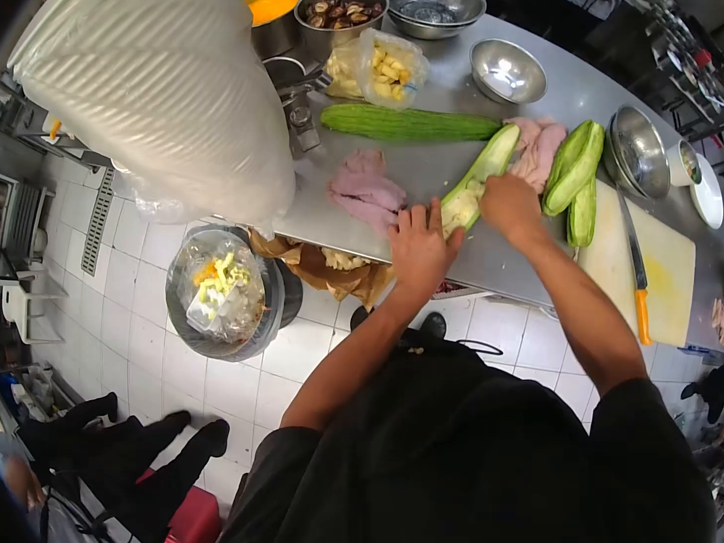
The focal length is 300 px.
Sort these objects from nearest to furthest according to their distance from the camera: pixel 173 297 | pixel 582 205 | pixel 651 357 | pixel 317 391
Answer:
pixel 317 391, pixel 582 205, pixel 173 297, pixel 651 357

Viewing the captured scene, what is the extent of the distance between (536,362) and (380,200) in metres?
1.314

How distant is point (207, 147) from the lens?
208mm

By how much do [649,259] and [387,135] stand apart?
0.630 meters

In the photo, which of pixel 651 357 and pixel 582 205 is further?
pixel 651 357

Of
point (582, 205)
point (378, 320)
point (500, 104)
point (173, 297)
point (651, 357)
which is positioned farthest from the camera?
point (651, 357)

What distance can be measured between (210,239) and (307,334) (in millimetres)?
654

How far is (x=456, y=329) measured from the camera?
1332 millimetres

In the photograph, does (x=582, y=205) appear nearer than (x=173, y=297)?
Yes

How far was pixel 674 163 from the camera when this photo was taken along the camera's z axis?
0.463 m

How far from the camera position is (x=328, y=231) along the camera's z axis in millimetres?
501

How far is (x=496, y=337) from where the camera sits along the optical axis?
1.330 m

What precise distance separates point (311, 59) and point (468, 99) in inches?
13.38

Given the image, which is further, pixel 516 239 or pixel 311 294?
pixel 311 294

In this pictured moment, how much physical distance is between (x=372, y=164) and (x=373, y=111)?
0.101 m

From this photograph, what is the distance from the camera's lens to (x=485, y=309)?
1.314 metres

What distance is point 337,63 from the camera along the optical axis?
0.446 meters

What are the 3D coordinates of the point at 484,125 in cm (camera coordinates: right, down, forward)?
(22.1, -27.9, 49.1)

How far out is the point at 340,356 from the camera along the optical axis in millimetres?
374

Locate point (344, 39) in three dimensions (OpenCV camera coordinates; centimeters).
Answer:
(-5.4, -43.1, 44.5)

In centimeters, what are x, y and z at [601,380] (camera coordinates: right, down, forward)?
(26.8, 13.0, 25.2)

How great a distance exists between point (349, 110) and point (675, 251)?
80.6 centimetres

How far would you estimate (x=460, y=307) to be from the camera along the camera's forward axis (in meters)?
1.353
